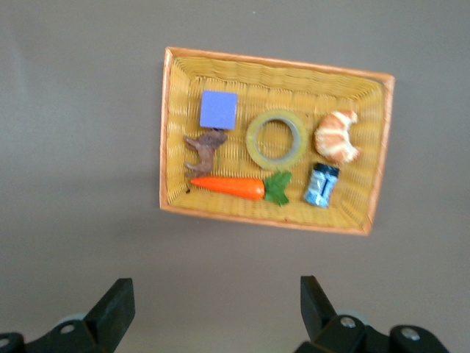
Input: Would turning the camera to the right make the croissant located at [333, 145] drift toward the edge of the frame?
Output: no
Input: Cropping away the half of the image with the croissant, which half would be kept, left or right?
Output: left
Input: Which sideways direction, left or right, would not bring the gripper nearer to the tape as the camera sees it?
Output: left
